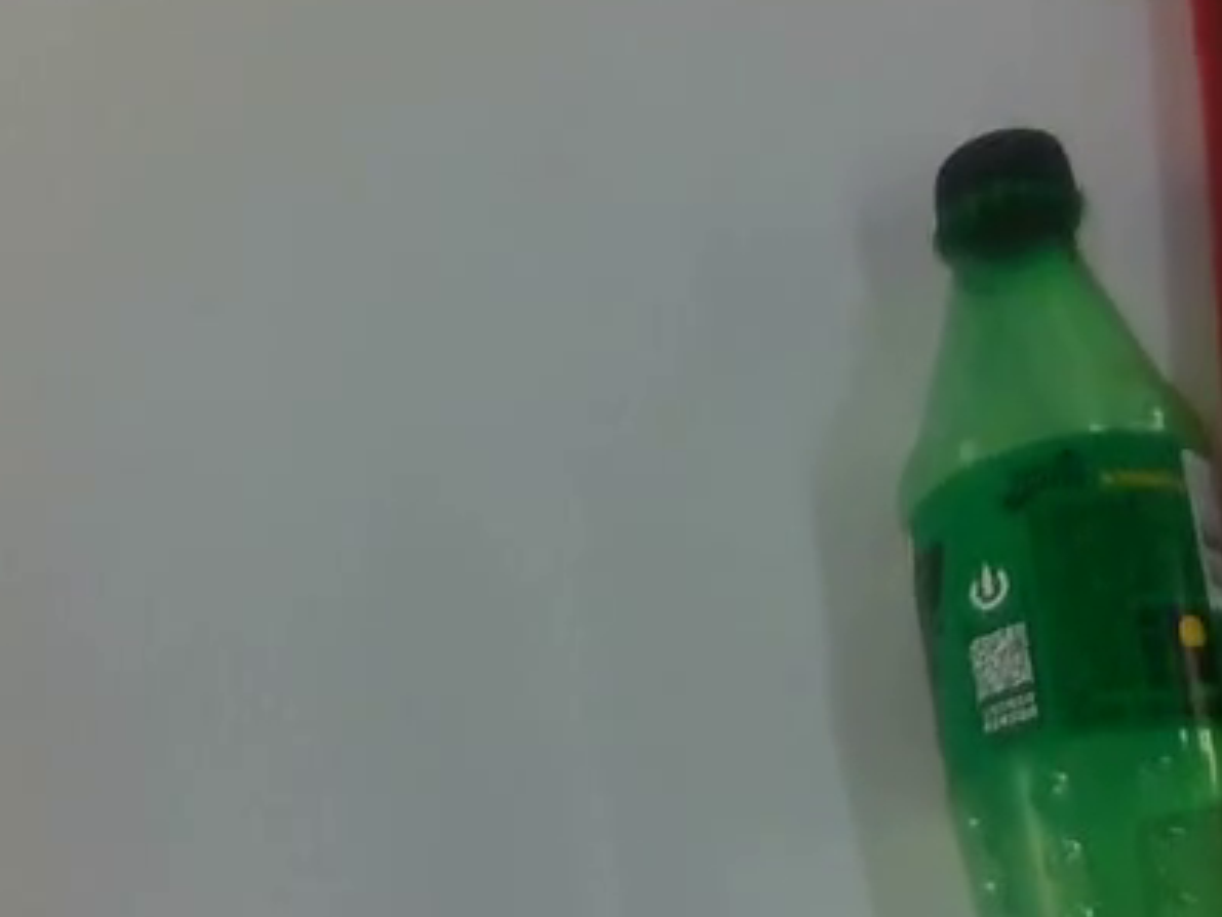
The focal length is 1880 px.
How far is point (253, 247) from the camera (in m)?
0.45
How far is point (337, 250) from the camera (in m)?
0.45
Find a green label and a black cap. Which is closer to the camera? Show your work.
Green label: at (1075, 558), depth: about 35.0 cm
Black cap: at (1004, 189), depth: about 40.3 cm
Comparison: 35.0 < 40.3
Answer: green label
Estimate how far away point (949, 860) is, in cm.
39.0
